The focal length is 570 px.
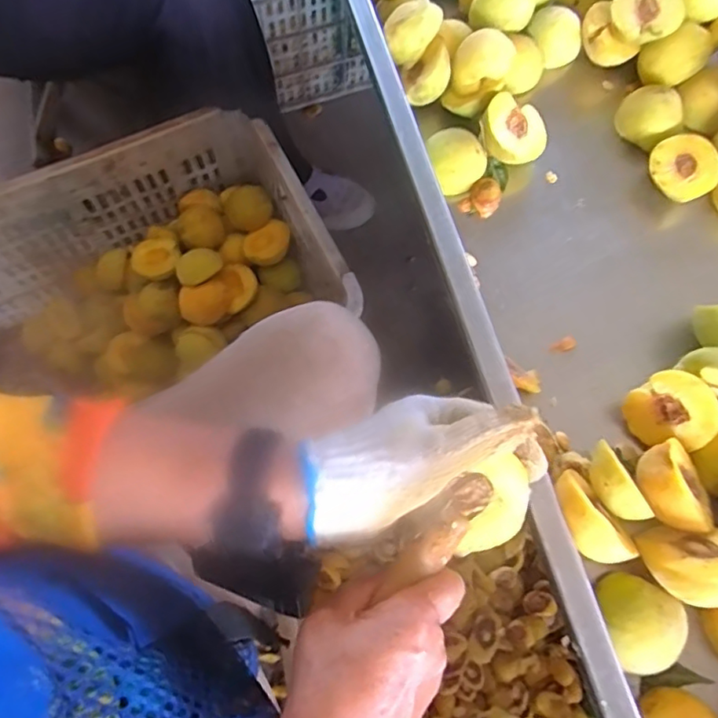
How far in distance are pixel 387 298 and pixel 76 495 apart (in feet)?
2.34

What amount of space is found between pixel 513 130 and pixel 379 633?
0.44 metres

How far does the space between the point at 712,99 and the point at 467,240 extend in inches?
10.62

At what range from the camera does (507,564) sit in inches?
25.70

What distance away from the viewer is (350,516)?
0.932ft

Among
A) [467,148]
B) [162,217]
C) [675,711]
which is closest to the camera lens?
[675,711]

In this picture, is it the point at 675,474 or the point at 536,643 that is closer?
the point at 675,474

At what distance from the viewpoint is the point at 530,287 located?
1.638 feet

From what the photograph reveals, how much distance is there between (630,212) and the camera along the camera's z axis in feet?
1.75

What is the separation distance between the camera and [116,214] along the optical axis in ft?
2.59

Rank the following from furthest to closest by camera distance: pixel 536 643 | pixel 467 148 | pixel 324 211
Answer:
1. pixel 324 211
2. pixel 536 643
3. pixel 467 148

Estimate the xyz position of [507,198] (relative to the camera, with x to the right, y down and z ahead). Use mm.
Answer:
(136, -147, 520)

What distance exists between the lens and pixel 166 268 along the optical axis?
2.407ft

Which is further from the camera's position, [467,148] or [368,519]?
[467,148]

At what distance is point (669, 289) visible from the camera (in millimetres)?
500

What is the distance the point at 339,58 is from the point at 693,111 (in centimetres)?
65.0

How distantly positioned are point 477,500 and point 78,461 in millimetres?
204

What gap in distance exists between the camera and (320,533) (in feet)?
0.95

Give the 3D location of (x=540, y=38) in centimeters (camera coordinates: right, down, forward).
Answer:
(17.9, -31.5, 56.1)

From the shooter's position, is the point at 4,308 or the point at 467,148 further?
the point at 4,308

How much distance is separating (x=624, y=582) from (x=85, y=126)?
3.512ft

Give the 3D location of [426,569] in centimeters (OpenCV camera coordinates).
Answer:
(3.4, 10.6, 28.6)

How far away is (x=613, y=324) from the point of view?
482 millimetres
